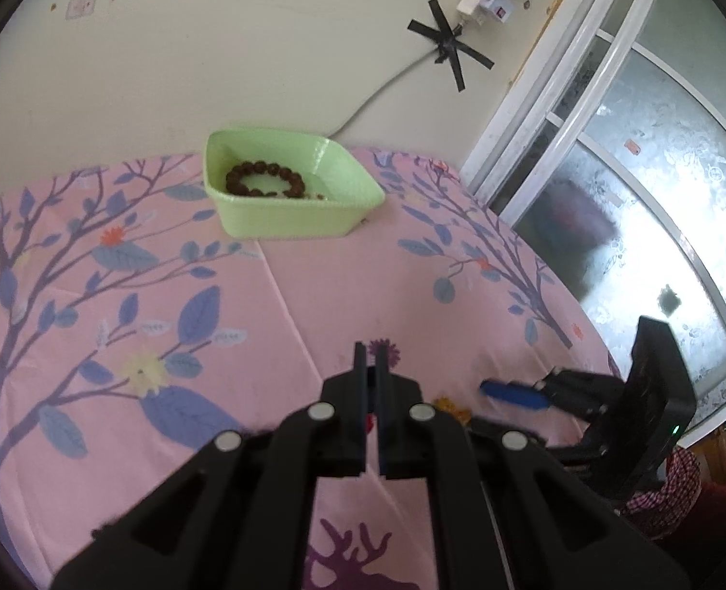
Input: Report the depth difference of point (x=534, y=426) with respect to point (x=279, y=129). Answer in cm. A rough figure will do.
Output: -9 cm
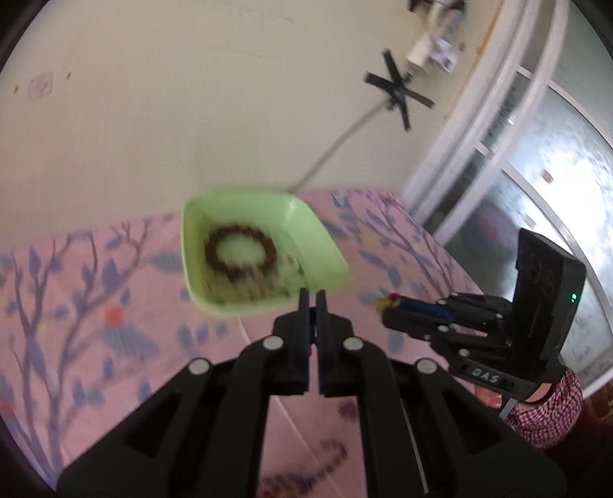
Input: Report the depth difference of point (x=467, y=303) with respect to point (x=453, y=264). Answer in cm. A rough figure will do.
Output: -28 cm
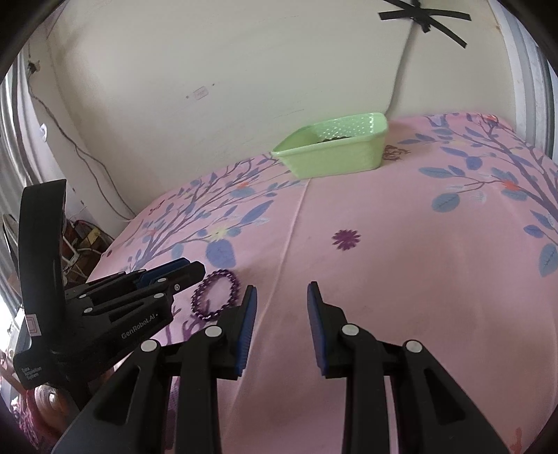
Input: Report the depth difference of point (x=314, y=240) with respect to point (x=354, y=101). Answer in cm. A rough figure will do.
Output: -14 cm
